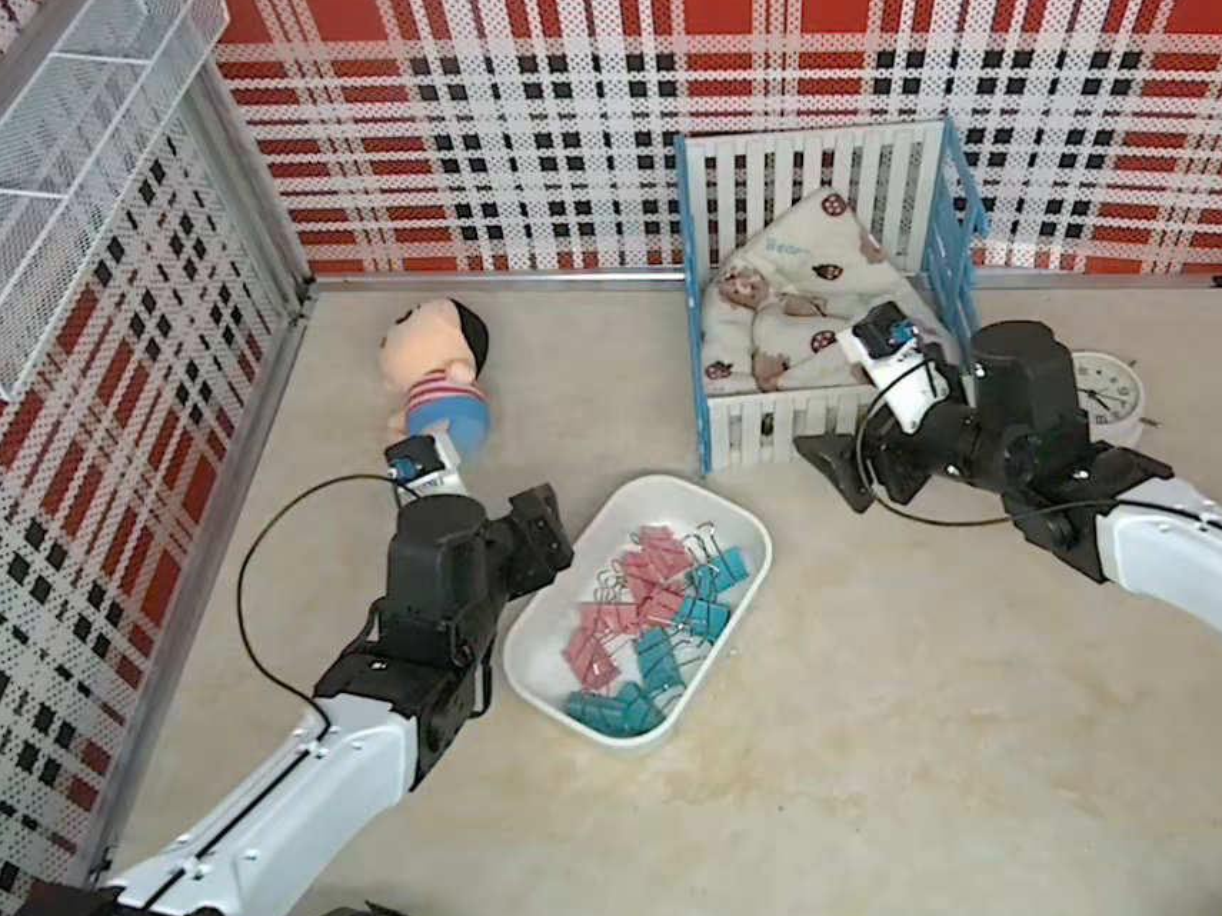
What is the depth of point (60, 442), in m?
0.868
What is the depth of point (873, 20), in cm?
103.2
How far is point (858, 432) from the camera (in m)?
0.777
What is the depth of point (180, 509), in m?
1.045
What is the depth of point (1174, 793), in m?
0.863
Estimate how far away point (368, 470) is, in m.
0.737
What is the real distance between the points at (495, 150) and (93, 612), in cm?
59.4
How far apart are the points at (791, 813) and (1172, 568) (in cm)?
41.5
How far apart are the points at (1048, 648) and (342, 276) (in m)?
0.923
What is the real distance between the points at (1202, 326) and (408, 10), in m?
0.927
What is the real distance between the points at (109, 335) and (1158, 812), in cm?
98.9
